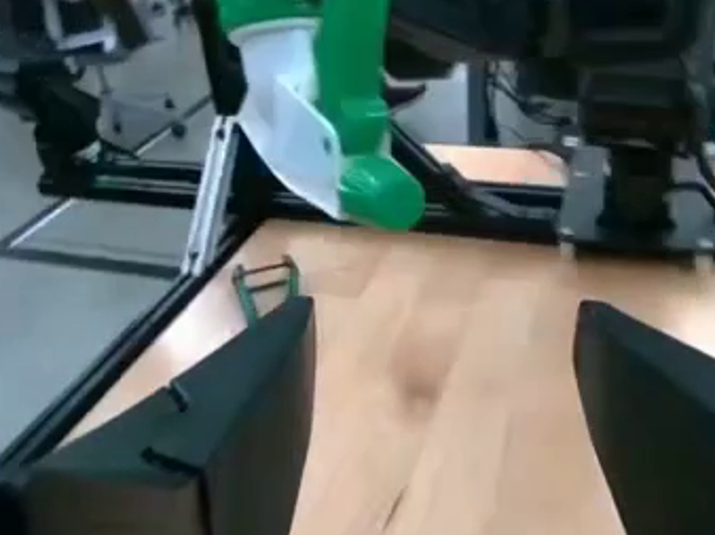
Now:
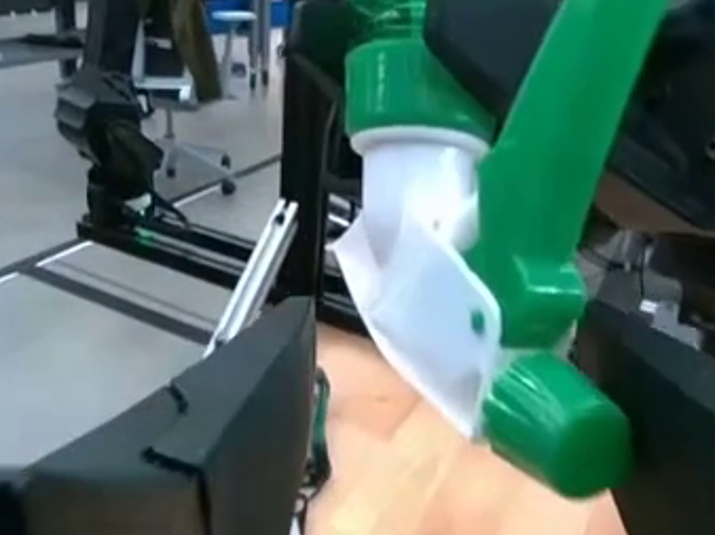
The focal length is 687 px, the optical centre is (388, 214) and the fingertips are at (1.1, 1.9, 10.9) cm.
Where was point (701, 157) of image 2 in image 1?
[485, 3]
